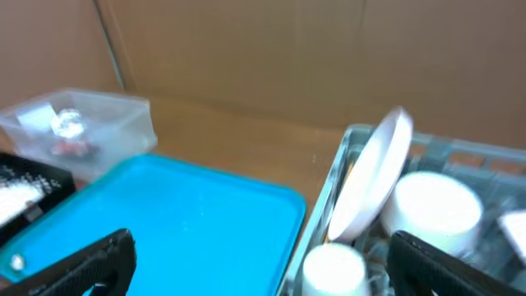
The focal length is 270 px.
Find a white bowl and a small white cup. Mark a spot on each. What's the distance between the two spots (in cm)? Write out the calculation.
White bowl: at (393, 147), depth: about 26.5 cm
Small white cup: at (334, 274), depth: about 24.5 cm
Gap in the image plane: about 13.3 cm
Depth gap = 26.5 - 24.5 = 2.0 cm
Straight-line distance = sqrt(gap in the image plane^2 + depth gap^2) = sqrt(13.3^2 + 2.0^2) = 13.4 cm
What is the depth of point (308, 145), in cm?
63.2
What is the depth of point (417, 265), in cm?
7.8
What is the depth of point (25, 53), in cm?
77.7
